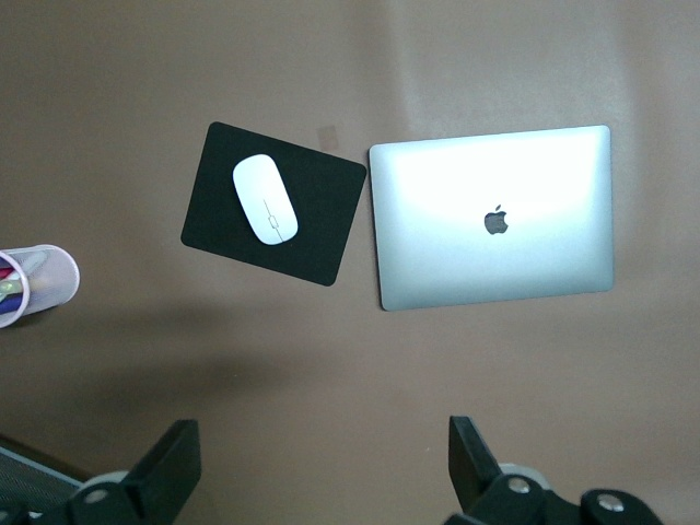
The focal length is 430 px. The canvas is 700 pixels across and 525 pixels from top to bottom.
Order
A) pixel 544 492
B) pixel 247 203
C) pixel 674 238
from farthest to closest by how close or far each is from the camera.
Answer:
pixel 674 238 → pixel 247 203 → pixel 544 492

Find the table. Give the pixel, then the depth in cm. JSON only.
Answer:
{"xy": [324, 465], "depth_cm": 57.7}

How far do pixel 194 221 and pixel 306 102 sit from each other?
206 millimetres

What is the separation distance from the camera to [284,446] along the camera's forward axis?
0.57 metres

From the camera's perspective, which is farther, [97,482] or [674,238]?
[674,238]

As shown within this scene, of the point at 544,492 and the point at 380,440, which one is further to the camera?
the point at 380,440

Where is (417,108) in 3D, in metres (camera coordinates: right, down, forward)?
(0.079, -0.197, 0.526)

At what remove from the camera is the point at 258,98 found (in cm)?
52.3

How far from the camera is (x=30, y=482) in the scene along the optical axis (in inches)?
20.94

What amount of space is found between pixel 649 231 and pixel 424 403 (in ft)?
1.21

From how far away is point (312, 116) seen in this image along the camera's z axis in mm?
526

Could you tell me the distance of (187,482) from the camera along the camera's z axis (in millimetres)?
139

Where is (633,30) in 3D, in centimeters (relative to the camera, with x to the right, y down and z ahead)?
(34.5, -29.2, 51.7)

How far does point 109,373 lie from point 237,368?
17.1 centimetres

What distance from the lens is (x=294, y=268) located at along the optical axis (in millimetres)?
547

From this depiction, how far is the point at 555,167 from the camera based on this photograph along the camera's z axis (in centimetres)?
53.1

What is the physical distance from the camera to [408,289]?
54.6 cm

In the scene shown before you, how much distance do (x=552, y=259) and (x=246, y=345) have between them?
413 mm
